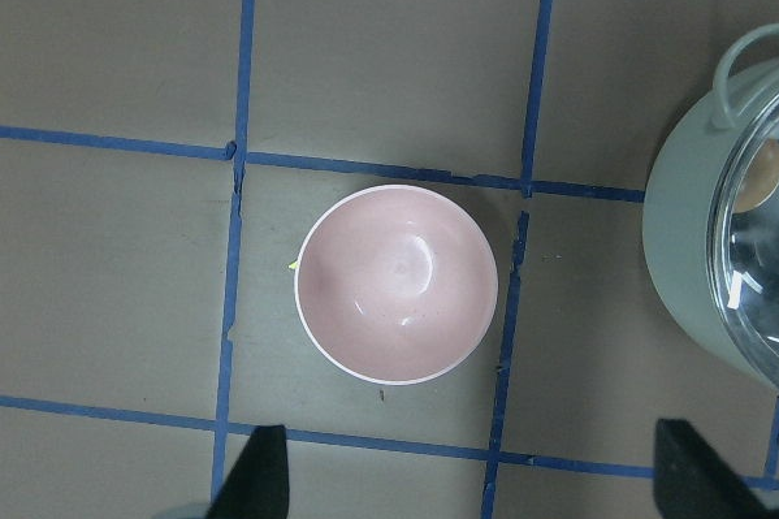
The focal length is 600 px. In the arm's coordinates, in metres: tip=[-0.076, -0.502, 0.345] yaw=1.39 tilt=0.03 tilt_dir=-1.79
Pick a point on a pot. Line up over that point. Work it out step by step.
Pot: at (709, 198)
Where the gripper would land: (447, 252)
Offset right in the picture ≈ 0.164 m
Offset up in the picture ≈ 0.048 m
Picture right, in the arm's axes = (cos(yaw), sin(yaw)) = (cos(1.39), sin(1.39)) = (0.180, 0.984)
Picture up, in the arm's axes = (-sin(yaw), cos(yaw)) = (-0.984, 0.180)
Move = offset right × picture right + offset up × picture up = 0.164 × (0.180, 0.984) + 0.048 × (-0.984, 0.180) = (-0.018, 0.170) m
New position = tip + move = (-0.076, -0.502) + (-0.018, 0.170) = (-0.094, -0.332) m
Length of the move = √((-0.018)² + 0.170²) = 0.171 m
Lined up to begin with (within 0.02 m)? 0.171 ≥ 0.02, so no
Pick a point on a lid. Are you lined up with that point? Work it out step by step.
Lid: at (770, 233)
Where the gripper would land: (447, 252)
Offset right in the picture ≈ 0.246 m
Offset up in the picture ≈ 0.017 m
Picture right, in the arm's axes = (cos(yaw), sin(yaw)) = (cos(1.39), sin(1.39)) = (0.180, 0.984)
Picture up, in the arm's axes = (-sin(yaw), cos(yaw)) = (-0.984, 0.180)
Move = offset right × picture right + offset up × picture up = 0.246 × (0.180, 0.984) + 0.017 × (-0.984, 0.180) = (0.028, 0.245) m
New position = tip + move = (-0.076, -0.502) + (0.028, 0.245) = (-0.048, -0.257) m
Length of the move = √(0.028² + 0.245²) = 0.247 m
Lined up (within 0.02 m)? 0.247 ≥ 0.02, so no
